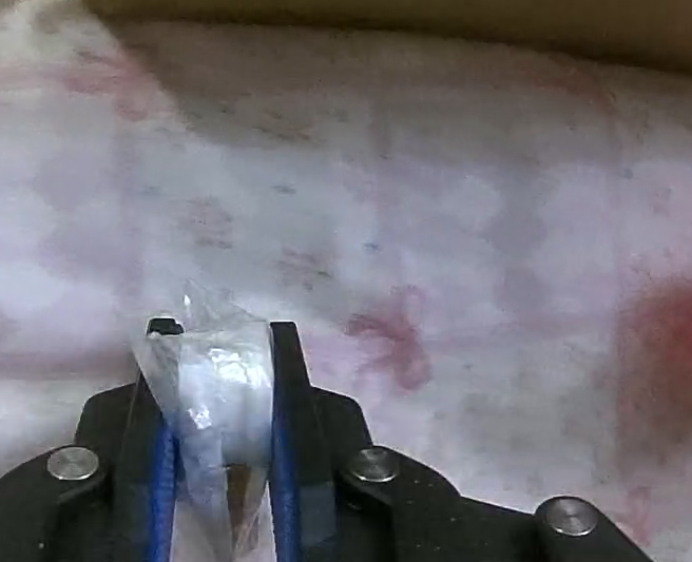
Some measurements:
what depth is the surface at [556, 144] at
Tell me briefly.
16.6 cm.
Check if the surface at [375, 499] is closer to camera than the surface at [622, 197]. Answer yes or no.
Yes.
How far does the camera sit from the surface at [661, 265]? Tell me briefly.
17.5 cm, roughly.
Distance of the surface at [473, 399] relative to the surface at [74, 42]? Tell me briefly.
The distance is about 12.7 cm.
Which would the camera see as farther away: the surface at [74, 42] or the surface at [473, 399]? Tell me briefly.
The surface at [473, 399] is deeper.
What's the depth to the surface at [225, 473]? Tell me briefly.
9.4 cm from the camera.
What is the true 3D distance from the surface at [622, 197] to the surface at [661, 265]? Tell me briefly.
Around 2.4 cm, point to point.
